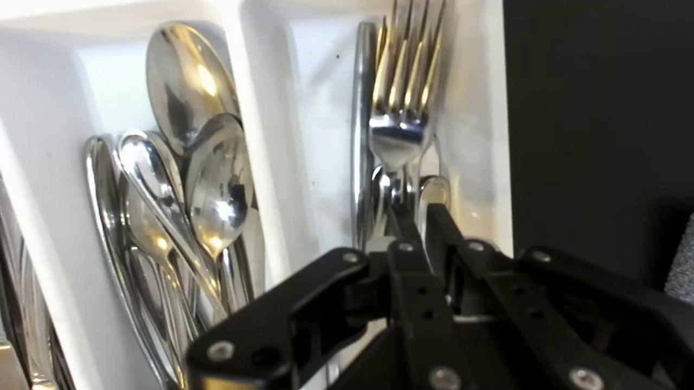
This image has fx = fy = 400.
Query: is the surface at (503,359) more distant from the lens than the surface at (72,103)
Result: No.
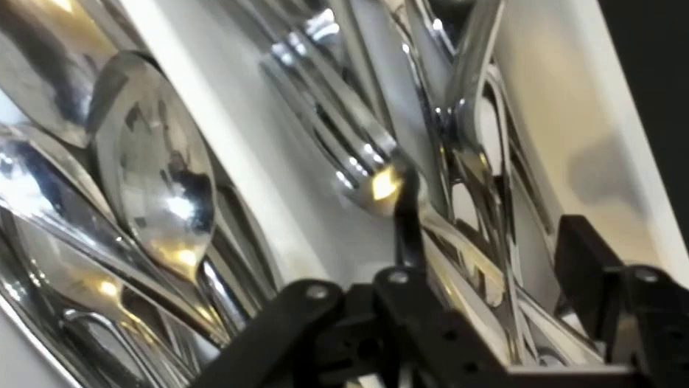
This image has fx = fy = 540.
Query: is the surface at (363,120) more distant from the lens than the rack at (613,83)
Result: Yes.
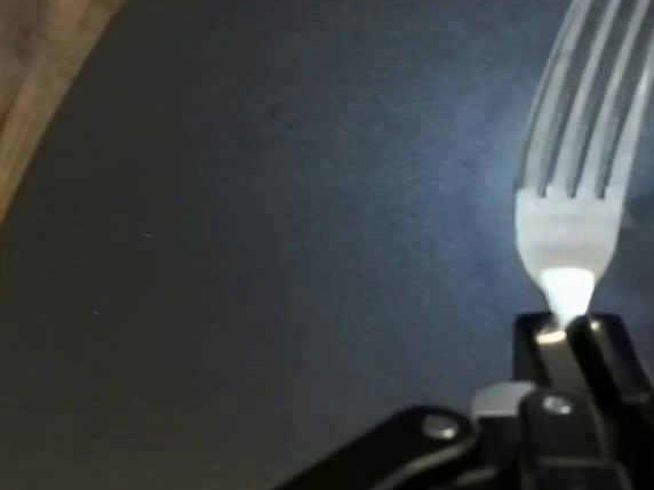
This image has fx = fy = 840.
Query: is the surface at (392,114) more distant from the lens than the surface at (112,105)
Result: No.
